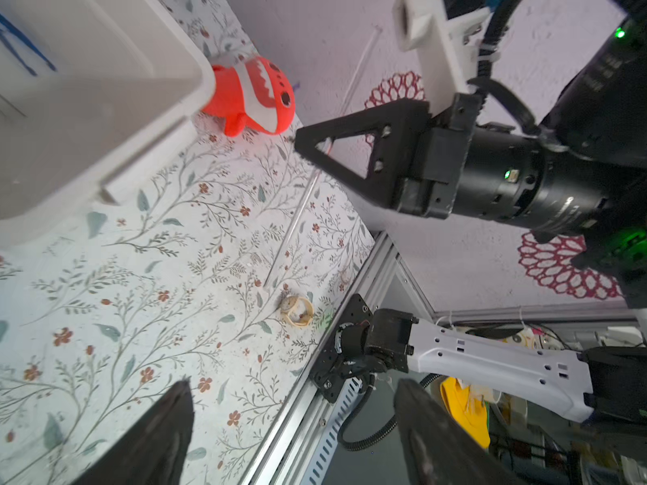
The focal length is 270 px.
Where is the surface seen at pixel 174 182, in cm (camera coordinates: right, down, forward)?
(-22.2, -8.3, 38.0)

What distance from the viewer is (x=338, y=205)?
632 millimetres

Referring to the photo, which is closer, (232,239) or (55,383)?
(55,383)

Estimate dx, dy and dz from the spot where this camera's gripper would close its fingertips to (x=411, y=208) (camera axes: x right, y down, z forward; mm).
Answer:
(62, -69, 75)

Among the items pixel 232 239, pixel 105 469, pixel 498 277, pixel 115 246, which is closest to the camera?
pixel 105 469

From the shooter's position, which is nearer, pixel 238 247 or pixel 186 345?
pixel 186 345

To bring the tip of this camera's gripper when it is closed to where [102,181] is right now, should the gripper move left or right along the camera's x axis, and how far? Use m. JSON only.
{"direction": "left", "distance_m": 0.146}

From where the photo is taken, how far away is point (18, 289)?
0.24 m

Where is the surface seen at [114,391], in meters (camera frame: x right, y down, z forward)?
(-0.233, 0.155, 0.282)

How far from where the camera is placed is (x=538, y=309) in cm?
67.7

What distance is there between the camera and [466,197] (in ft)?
0.61

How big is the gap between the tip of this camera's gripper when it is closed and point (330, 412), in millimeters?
448

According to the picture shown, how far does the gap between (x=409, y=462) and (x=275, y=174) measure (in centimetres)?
48.6

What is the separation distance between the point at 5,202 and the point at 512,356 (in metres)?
0.61

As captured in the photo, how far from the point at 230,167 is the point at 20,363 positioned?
1.128 ft

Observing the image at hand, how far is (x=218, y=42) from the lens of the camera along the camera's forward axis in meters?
0.50

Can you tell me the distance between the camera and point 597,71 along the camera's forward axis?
0.15m

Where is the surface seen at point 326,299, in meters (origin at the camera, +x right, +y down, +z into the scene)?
(0.002, 0.105, 0.537)

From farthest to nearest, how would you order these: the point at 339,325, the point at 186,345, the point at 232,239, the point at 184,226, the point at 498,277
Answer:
the point at 498,277 > the point at 339,325 > the point at 232,239 > the point at 184,226 > the point at 186,345

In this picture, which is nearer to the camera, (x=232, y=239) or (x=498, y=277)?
(x=232, y=239)

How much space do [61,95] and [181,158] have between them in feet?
0.49

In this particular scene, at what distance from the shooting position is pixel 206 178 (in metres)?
0.42

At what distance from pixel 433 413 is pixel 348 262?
0.53m

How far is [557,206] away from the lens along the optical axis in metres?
0.18

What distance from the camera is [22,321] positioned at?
0.795 feet

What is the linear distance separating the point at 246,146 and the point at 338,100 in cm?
25.5

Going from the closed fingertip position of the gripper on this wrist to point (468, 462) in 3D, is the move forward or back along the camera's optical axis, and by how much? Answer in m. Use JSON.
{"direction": "back", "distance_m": 0.029}
